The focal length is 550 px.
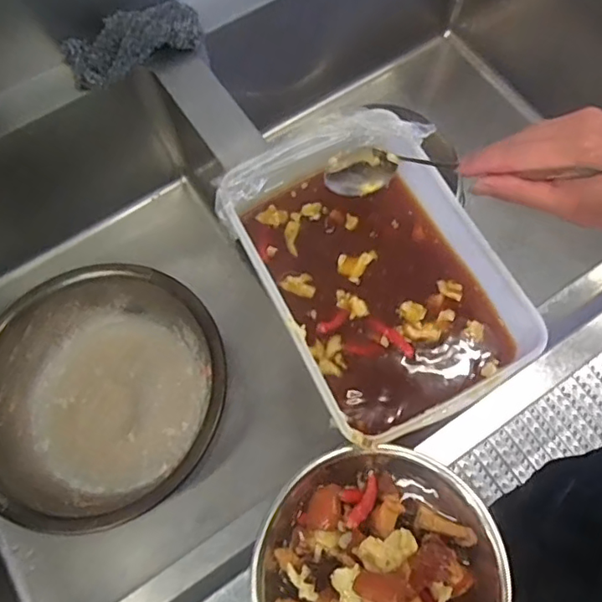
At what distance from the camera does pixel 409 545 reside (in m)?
0.411

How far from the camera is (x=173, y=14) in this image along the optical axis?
2.273 ft

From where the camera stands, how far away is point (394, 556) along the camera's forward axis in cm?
40.3

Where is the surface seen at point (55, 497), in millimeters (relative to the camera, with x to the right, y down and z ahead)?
(-314, 252, 708)

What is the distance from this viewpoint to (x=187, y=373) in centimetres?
80.0

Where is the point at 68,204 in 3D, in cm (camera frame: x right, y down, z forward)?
(-37.6, -15.6, 89.5)

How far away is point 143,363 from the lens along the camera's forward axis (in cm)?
81.5

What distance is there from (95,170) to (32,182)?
0.313 feet

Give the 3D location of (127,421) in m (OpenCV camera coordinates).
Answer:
(-0.246, 0.171, 0.782)

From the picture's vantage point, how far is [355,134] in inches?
21.17

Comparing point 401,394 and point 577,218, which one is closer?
point 577,218

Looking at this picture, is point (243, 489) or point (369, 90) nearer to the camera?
point (243, 489)

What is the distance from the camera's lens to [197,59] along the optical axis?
2.325 feet

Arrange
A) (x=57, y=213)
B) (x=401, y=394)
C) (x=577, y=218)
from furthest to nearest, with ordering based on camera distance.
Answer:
(x=57, y=213) → (x=401, y=394) → (x=577, y=218)

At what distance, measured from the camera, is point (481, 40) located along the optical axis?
37.92 inches

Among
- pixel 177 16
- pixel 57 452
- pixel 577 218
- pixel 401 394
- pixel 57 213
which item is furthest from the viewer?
pixel 57 213

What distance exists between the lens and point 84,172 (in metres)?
0.875

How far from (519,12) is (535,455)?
3.148 feet

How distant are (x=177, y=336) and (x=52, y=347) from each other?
181 mm

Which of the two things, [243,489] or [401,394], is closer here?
[401,394]

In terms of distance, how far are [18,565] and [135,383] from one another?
0.272 metres

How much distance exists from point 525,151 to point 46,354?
69.9 cm

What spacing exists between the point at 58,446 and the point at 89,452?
0.148 ft
